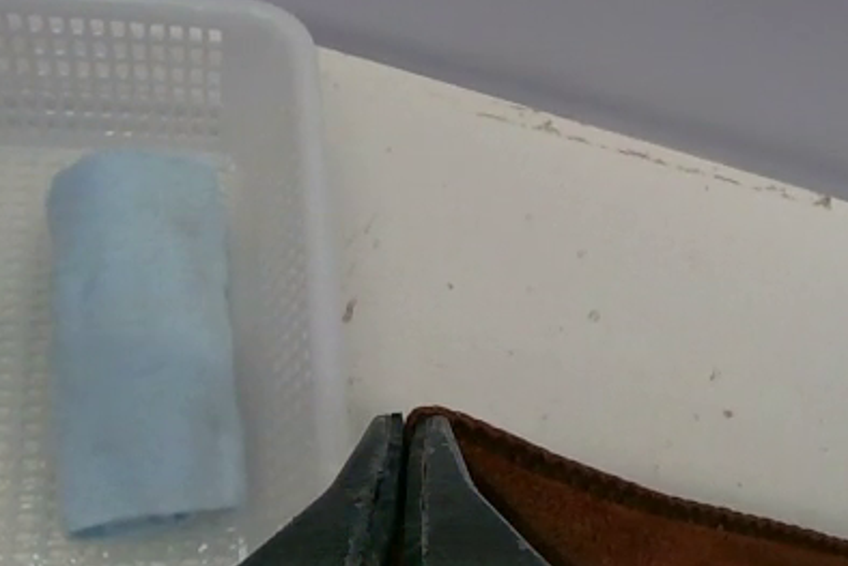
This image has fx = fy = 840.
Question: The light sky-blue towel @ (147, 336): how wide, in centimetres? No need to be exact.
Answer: 8cm

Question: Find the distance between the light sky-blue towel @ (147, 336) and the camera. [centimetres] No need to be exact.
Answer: 40cm

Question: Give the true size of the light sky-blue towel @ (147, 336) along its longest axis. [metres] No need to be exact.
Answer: 0.18m

